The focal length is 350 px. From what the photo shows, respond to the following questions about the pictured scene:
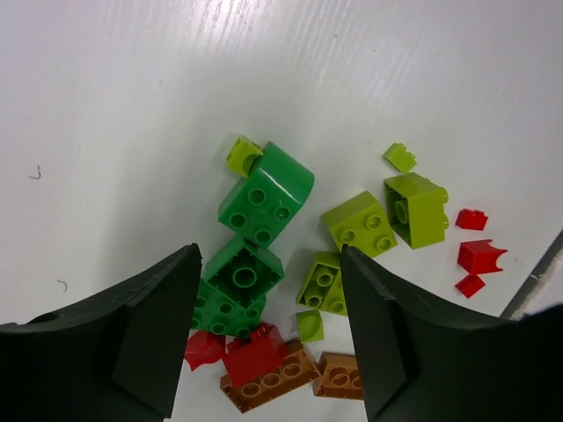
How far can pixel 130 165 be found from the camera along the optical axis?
0.179 meters

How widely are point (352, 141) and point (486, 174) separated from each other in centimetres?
9.0

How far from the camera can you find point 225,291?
19.1 centimetres

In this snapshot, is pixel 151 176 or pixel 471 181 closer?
pixel 151 176

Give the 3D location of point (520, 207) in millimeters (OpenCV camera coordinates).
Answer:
(153, -3, 222)

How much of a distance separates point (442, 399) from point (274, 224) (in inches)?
4.98

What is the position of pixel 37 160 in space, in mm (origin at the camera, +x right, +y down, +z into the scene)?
(-124, -26, 172)

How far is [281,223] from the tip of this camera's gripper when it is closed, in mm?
35

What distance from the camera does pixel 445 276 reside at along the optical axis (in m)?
0.236

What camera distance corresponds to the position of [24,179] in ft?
0.572

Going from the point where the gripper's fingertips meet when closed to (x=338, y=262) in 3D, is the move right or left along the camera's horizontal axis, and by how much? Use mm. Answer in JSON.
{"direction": "right", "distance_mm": 38}

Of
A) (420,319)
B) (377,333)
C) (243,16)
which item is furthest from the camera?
(243,16)

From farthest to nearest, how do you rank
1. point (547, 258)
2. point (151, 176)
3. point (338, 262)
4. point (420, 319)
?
point (547, 258) → point (338, 262) → point (151, 176) → point (420, 319)

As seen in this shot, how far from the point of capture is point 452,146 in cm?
19.9

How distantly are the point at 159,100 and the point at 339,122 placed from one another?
9.3 cm

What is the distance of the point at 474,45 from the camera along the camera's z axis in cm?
17.9

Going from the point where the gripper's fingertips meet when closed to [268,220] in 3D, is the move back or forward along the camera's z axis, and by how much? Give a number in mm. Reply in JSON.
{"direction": "forward", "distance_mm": 30}

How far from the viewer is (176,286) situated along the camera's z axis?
11.7 cm

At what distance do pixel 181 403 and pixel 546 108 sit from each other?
1.007ft

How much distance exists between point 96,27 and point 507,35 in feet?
0.667

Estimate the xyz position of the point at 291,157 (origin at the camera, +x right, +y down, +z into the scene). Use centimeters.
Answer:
(0.4, -2.9, 18.6)

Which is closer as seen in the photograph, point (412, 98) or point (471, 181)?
point (412, 98)

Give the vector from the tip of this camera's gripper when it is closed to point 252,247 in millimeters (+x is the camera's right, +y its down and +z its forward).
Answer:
(-11, 1, 35)

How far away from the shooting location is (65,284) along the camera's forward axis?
0.200m

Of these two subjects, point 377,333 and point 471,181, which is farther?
point 471,181

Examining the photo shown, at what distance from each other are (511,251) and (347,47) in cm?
17.9

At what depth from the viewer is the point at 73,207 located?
0.183m
